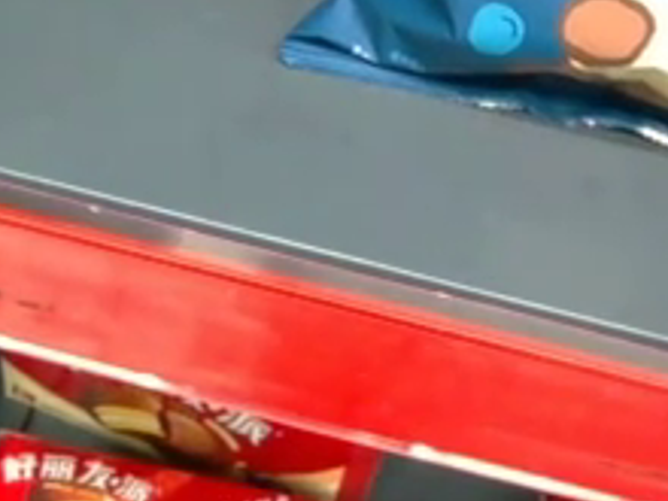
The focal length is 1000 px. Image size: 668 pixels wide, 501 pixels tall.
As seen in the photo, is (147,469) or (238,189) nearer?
(238,189)

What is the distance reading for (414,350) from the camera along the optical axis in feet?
0.843

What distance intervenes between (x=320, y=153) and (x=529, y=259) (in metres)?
0.063

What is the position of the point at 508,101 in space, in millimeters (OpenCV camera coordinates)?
(50, -44, 293)

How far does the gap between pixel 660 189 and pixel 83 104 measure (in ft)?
0.539

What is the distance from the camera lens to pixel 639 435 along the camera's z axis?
0.853 feet

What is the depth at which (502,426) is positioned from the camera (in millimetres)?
263

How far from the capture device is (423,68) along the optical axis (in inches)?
11.23

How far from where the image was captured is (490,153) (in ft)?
0.935

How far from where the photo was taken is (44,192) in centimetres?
25.3

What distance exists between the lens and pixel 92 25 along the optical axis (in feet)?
0.957

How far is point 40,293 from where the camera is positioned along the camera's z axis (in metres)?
0.261

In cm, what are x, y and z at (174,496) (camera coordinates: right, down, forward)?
(-8.4, 12.8, 52.0)

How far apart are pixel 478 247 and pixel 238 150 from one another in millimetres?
69

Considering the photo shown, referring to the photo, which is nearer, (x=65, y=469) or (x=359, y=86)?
(x=359, y=86)

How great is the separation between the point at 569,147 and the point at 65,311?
0.492 ft

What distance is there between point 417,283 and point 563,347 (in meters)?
0.040

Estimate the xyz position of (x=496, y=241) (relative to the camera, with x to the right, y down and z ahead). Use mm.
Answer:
(42, -3, 266)

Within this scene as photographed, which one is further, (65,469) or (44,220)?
(65,469)

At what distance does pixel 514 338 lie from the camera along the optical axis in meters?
0.254

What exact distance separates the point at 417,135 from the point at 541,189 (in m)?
0.038
